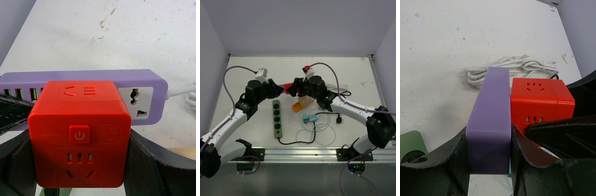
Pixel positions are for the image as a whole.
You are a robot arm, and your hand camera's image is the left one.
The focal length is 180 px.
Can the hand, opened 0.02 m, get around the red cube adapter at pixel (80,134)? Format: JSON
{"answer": false}
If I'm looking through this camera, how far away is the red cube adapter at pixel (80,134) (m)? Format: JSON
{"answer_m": 0.098}
